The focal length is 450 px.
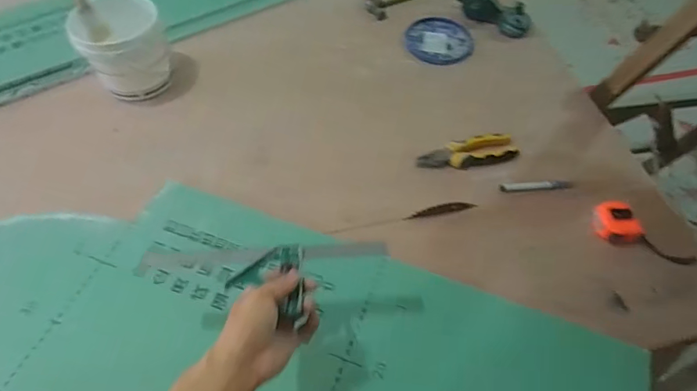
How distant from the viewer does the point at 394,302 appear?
2.229 ft

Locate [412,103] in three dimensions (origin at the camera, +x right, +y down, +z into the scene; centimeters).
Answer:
(12.2, -17.4, 84.4)

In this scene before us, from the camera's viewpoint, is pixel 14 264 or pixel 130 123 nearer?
pixel 14 264

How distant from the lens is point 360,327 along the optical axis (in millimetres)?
655

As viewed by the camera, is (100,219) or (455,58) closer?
(100,219)

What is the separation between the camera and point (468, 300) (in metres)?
0.662

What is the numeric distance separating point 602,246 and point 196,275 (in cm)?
64.4

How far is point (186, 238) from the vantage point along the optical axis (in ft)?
2.410

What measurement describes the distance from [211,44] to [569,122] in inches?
29.83

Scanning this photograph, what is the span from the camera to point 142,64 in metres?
0.848

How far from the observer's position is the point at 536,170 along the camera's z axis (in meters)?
0.787

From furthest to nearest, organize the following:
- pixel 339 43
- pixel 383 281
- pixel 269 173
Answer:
pixel 339 43 → pixel 269 173 → pixel 383 281

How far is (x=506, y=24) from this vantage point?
3.324 ft

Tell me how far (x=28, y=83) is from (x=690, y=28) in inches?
49.34

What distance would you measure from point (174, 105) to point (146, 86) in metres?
0.061

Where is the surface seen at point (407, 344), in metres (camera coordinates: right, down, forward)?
(0.087, 0.219, 0.663)

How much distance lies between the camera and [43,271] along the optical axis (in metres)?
0.697

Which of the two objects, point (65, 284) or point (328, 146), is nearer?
point (65, 284)

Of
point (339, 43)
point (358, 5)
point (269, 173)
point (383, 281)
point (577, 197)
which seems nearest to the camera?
point (383, 281)

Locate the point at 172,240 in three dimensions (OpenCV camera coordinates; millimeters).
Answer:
(-278, 71, 729)

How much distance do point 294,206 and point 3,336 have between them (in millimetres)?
447

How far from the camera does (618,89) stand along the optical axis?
922 millimetres

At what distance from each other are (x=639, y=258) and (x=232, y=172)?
2.307ft
